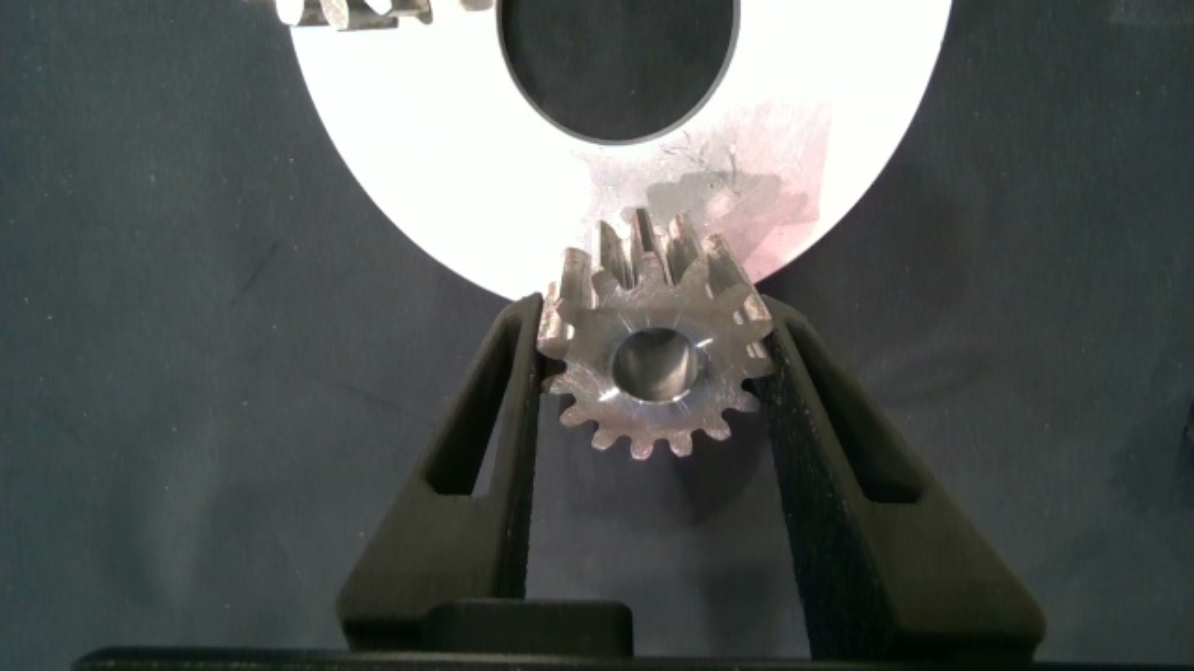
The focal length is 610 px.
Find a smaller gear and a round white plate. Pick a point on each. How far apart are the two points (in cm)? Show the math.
Smaller gear: pixel (652, 364), depth ~ 10.9 cm
Round white plate: pixel (448, 168), depth ~ 14.0 cm
Gap across the image ~ 6.2 cm
Depth gap = 14.0 - 10.9 = 3.1 cm
Total distance = sqrt(gap across the image**2 + depth gap**2) = sqrt(6.2**2 + 3.1**2) = 6.9 cm
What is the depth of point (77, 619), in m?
0.220
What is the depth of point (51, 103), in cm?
13.9
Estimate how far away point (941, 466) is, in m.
0.189
